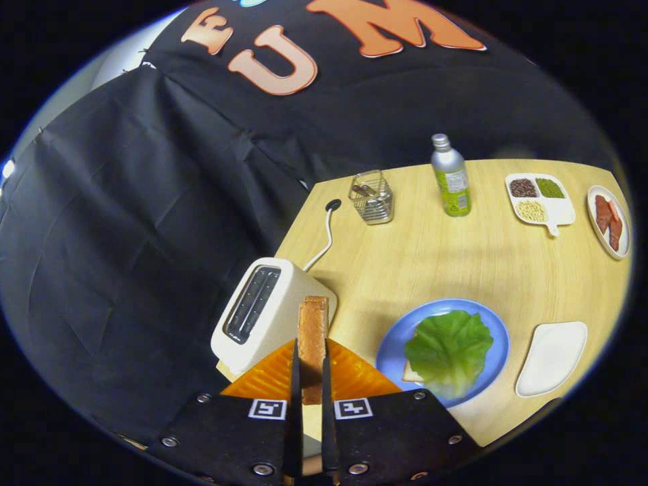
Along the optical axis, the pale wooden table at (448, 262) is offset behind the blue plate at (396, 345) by 6.1 cm.
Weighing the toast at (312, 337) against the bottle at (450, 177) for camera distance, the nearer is the toast.
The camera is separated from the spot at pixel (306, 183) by 105.1 cm.
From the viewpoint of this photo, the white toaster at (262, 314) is 29.0 cm away.
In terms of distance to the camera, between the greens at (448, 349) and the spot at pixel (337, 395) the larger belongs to the greens at (448, 349).
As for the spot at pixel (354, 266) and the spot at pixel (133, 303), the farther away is the spot at pixel (133, 303).
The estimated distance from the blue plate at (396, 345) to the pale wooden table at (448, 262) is 19.0 cm.
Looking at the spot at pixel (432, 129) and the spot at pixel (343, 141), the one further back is the spot at pixel (343, 141).
